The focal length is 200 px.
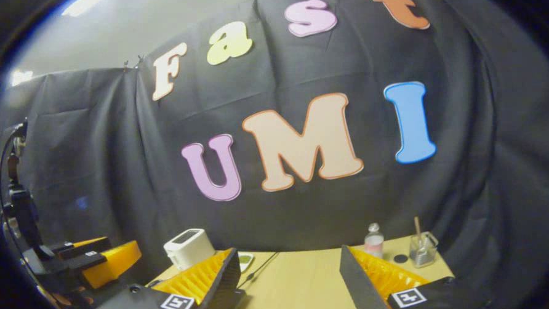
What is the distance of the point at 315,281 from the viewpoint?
530 millimetres

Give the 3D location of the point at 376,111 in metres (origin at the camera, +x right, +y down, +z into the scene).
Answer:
(0.347, -0.177, 0.604)

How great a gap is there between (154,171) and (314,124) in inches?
30.96

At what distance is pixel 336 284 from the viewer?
486 millimetres

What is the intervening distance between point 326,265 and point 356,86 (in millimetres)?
749

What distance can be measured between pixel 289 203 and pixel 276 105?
420 mm

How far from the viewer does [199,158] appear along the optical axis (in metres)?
0.806

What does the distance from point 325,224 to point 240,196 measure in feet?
1.210

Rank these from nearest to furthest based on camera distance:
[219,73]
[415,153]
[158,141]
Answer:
[415,153] → [219,73] → [158,141]

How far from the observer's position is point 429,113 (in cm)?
54.1

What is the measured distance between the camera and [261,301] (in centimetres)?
47.1

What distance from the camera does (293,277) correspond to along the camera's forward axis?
580mm

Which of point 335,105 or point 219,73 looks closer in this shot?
point 335,105

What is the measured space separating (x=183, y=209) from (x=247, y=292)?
1.737 feet

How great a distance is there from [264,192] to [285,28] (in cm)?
77.3

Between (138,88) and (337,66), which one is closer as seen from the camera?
(337,66)

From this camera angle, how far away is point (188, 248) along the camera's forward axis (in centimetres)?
71.9

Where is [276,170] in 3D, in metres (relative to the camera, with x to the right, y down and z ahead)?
(0.005, 0.068, 0.730)

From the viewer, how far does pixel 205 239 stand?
834mm

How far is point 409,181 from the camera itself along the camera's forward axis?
0.595 metres

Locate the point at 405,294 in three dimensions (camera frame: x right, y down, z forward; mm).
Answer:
(61, 73, 54)

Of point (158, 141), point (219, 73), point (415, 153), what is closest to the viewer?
point (415, 153)
